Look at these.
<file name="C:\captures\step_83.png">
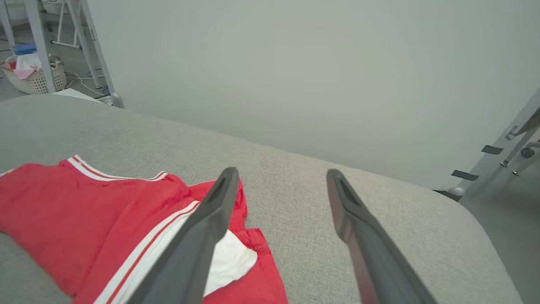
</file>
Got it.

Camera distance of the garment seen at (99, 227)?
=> 24.2 centimeters.
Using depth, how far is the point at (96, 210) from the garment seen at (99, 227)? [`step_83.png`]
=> 2.9 centimeters.
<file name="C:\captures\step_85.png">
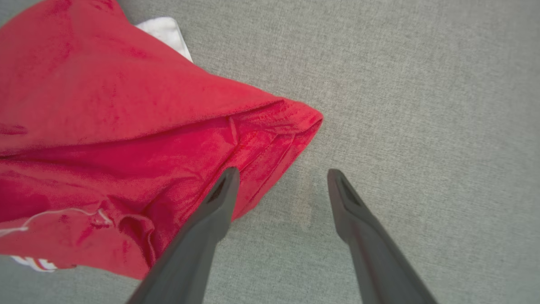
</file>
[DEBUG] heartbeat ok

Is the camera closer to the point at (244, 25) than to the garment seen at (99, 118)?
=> No.
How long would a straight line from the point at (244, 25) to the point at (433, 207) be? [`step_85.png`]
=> 19.3 centimeters.
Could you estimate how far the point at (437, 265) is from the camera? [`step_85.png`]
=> 16.0 centimeters.
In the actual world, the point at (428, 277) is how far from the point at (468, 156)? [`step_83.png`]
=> 44.8 centimeters.
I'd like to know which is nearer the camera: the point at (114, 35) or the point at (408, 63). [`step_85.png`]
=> The point at (114, 35).
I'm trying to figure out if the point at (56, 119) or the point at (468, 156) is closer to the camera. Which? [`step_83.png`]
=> The point at (56, 119).
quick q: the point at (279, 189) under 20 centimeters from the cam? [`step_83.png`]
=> No.
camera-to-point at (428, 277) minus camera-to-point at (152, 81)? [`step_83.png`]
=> -46.1 centimeters.
